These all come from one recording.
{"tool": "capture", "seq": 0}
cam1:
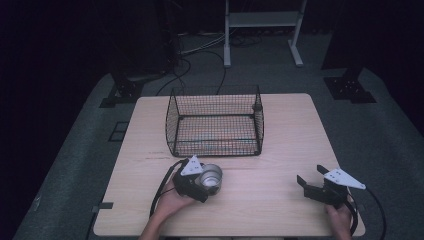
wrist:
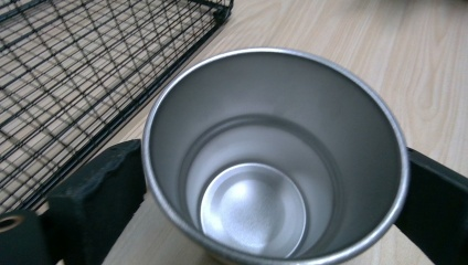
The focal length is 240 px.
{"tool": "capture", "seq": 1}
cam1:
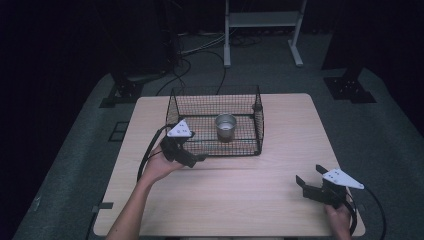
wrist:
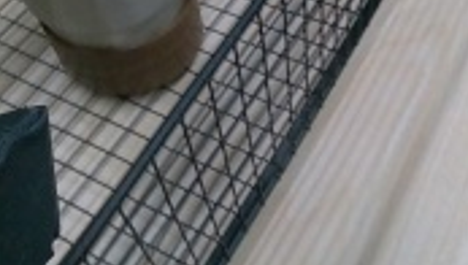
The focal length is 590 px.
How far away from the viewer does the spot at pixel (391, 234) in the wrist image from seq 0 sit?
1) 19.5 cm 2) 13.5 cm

2

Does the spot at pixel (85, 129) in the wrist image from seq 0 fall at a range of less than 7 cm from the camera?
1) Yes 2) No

2

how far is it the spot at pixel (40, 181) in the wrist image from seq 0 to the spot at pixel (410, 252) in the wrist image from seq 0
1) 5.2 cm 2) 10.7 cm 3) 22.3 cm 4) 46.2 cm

3

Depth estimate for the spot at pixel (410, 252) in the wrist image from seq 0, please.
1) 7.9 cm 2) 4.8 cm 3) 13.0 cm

3

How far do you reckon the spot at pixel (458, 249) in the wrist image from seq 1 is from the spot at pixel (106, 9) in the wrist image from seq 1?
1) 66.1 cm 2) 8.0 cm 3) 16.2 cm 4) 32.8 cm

3

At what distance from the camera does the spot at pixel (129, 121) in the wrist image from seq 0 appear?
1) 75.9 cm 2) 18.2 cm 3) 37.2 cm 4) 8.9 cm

2

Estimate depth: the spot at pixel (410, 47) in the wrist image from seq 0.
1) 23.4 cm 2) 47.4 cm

1

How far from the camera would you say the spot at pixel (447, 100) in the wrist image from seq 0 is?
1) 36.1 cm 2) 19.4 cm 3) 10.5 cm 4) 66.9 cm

2

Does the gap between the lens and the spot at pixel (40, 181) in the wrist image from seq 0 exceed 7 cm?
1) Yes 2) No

1

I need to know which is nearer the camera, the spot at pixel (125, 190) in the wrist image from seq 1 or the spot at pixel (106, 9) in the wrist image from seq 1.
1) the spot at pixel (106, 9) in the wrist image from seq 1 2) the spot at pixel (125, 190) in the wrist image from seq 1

2

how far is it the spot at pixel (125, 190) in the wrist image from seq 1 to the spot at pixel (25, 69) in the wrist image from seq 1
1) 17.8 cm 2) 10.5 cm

1

